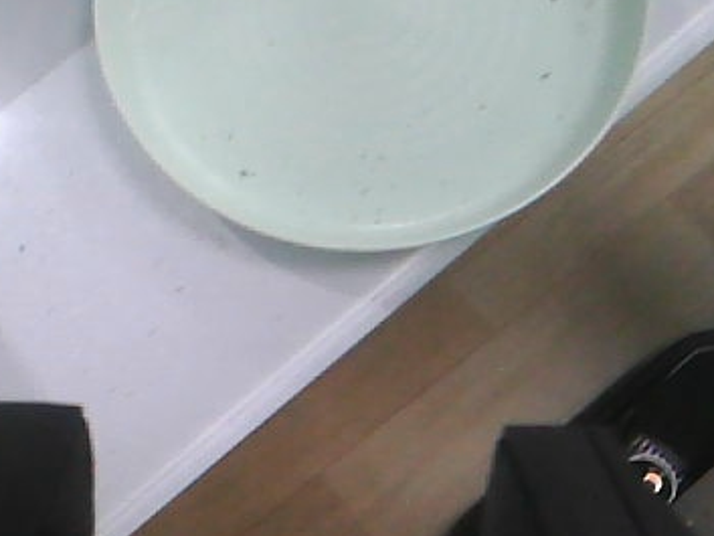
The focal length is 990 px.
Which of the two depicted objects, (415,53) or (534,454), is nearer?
(534,454)

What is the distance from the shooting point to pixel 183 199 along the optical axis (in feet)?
1.118

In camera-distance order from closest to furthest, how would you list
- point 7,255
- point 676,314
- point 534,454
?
point 534,454
point 7,255
point 676,314

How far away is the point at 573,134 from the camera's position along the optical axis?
0.327 metres

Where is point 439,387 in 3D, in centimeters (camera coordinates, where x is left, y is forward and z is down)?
(-9.0, 108.8, 13.0)

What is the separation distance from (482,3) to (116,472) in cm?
20.2

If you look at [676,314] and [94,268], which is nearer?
[94,268]

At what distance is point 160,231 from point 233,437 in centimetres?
7.5

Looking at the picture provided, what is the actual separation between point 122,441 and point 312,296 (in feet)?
0.260

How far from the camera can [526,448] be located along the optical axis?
107mm

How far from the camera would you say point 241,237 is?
1.105 ft

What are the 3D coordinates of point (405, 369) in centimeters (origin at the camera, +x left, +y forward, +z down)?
(-5.3, 109.5, 11.1)

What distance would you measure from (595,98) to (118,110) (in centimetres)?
16.4

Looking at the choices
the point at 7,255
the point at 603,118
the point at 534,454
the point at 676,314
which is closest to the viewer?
the point at 534,454

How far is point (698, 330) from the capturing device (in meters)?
1.080

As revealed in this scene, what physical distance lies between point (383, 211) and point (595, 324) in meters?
0.802

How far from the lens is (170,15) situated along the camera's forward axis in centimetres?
35.0

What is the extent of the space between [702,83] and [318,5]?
89.2 centimetres

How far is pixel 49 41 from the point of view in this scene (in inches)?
14.08

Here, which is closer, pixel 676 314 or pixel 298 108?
pixel 298 108

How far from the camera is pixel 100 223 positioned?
1.119ft

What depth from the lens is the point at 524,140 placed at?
33.3cm

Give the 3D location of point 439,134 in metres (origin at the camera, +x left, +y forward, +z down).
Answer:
(-0.028, 0.336, -0.045)
